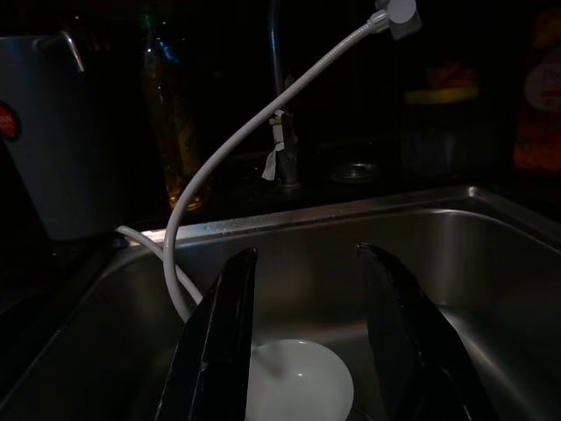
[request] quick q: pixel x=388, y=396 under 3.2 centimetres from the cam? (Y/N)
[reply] N
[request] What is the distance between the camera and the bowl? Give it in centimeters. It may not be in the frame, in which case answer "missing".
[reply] 44.7
